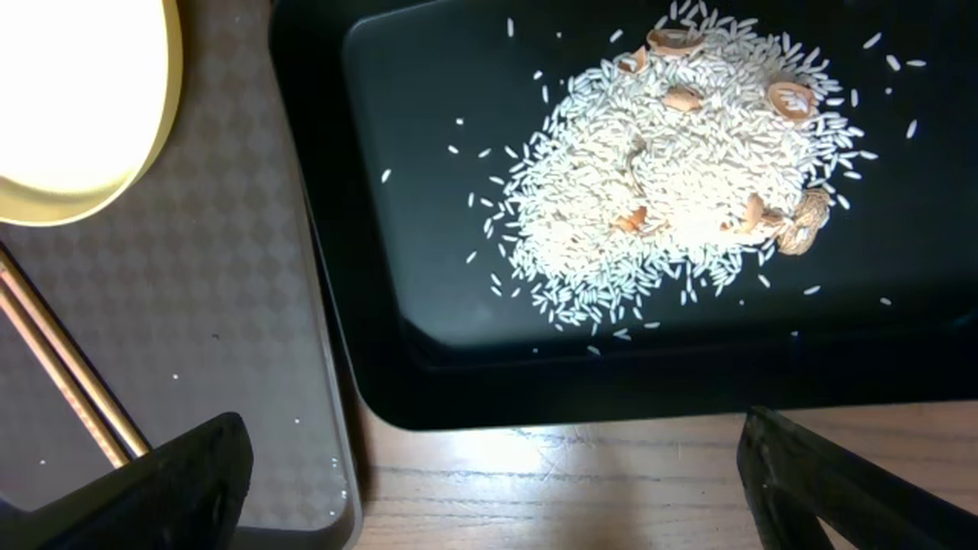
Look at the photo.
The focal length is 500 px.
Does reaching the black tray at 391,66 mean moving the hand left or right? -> left
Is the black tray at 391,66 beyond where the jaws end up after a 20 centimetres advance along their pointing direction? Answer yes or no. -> no
